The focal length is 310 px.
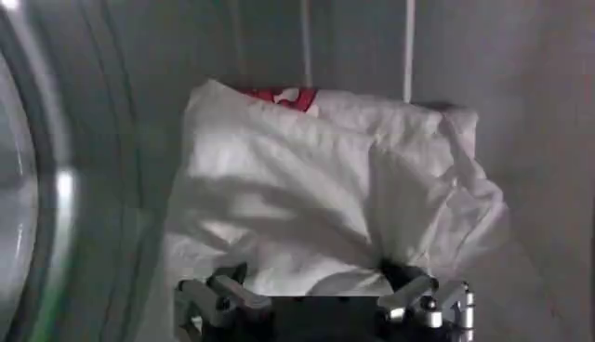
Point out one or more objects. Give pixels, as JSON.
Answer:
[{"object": "clothes", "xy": [325, 195]}]

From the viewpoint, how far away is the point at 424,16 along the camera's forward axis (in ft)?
0.832

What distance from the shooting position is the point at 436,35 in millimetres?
258
